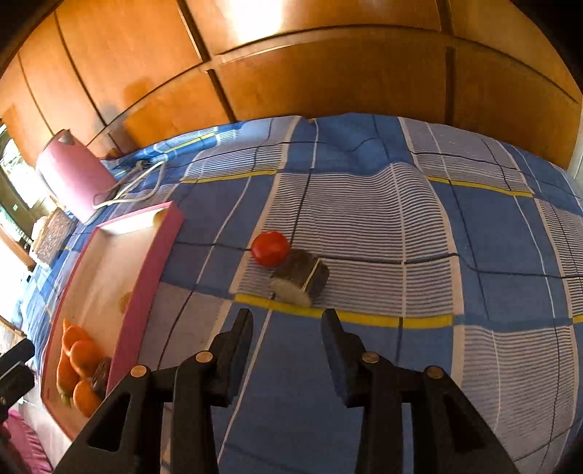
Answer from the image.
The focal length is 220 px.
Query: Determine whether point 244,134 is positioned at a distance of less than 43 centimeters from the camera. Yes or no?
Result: yes
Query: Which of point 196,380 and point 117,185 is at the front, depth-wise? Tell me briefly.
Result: Should be point 196,380.
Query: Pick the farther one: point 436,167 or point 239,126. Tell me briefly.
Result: Point 239,126.
